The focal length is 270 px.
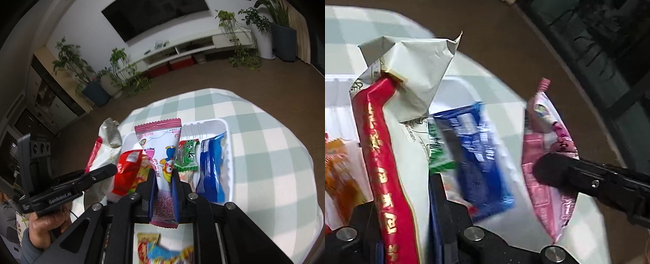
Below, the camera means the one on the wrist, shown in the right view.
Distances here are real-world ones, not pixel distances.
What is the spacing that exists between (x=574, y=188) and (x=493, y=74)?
127.2cm

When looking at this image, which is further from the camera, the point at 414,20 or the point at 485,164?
the point at 414,20

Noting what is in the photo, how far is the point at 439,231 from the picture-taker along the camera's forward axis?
0.287 feet

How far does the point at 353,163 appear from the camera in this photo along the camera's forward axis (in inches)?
7.09

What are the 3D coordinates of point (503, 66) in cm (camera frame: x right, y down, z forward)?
(10.3, -37.5, 152.1)

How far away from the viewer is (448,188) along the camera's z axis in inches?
10.34

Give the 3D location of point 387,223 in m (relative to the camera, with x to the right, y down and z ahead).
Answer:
(-0.032, 0.032, 0.082)

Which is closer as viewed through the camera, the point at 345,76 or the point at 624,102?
the point at 345,76

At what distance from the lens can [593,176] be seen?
0.165 metres

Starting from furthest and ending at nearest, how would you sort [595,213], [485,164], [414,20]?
1. [414,20]
2. [595,213]
3. [485,164]

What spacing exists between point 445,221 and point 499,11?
217.4cm

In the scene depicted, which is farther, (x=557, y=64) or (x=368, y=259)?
(x=557, y=64)

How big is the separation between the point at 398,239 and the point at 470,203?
0.186 metres

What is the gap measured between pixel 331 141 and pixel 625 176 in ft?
0.696

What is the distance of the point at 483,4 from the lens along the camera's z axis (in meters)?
1.912

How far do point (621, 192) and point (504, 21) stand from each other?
2.005 m

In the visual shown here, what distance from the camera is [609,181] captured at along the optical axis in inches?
6.21

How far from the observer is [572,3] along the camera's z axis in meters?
2.340

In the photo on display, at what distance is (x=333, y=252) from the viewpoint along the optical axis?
0.201ft

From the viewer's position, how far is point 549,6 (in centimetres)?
247.7

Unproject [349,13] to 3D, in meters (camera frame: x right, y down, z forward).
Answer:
(-0.192, -0.174, 0.319)

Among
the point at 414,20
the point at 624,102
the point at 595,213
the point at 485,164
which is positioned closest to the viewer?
the point at 485,164

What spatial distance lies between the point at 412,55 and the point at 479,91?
284 mm
